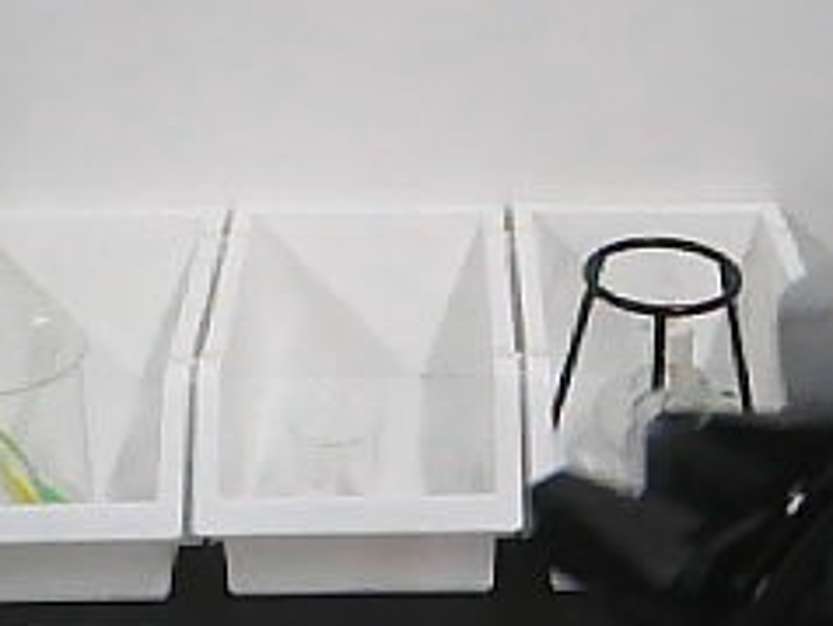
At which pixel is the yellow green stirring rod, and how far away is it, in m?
(29, 484), 0.899 m
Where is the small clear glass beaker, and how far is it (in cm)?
(334, 466), 92.6 cm
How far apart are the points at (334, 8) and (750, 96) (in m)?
0.238
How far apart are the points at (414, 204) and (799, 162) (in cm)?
22.1
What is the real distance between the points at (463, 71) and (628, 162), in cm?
10.8
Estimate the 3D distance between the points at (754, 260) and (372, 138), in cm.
22.7
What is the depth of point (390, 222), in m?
0.986
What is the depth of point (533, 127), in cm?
97.3
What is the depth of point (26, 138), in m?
0.960
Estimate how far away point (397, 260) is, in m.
0.991
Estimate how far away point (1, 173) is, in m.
0.968
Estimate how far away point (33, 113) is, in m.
0.955
